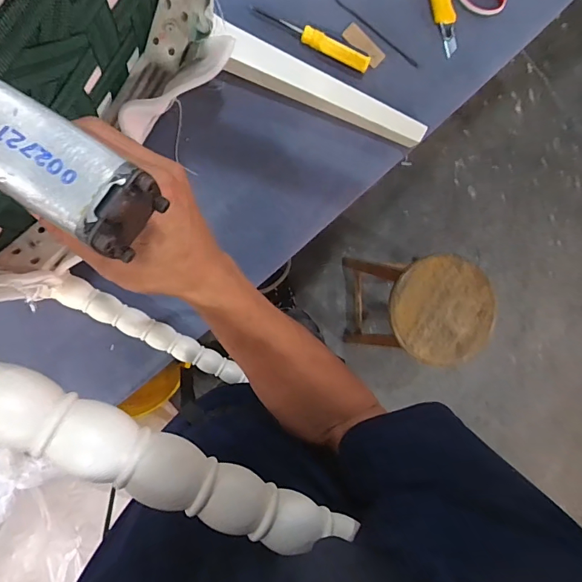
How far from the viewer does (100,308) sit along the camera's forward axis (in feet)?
1.99

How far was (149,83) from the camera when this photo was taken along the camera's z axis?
61.1 centimetres

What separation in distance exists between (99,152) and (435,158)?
149.1 centimetres

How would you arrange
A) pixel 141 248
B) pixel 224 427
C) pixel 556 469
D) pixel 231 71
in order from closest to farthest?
pixel 141 248 < pixel 224 427 < pixel 231 71 < pixel 556 469

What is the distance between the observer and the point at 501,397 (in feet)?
5.12

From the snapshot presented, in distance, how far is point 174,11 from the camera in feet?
1.82

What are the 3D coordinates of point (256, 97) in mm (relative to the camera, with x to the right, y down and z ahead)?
(-53, -301, 648)

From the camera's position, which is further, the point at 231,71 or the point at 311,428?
the point at 231,71

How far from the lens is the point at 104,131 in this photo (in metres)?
0.24

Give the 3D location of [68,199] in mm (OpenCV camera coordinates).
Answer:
(-95, -39, 178)

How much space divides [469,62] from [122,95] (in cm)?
56.0

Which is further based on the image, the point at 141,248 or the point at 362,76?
the point at 362,76

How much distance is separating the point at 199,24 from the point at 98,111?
18.1cm

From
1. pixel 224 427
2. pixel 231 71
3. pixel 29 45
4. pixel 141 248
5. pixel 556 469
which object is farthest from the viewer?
pixel 556 469

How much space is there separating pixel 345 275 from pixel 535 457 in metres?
0.84

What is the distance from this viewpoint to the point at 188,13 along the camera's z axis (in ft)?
1.81

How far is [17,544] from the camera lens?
84.3cm

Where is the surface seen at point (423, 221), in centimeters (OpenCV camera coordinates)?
(48.1, -25.1, 151.5)

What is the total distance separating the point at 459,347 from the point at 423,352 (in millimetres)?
96

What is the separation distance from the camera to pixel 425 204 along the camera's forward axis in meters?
1.50

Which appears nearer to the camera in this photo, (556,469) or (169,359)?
(169,359)

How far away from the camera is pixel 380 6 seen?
682 mm

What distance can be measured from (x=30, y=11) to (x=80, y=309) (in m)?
0.38
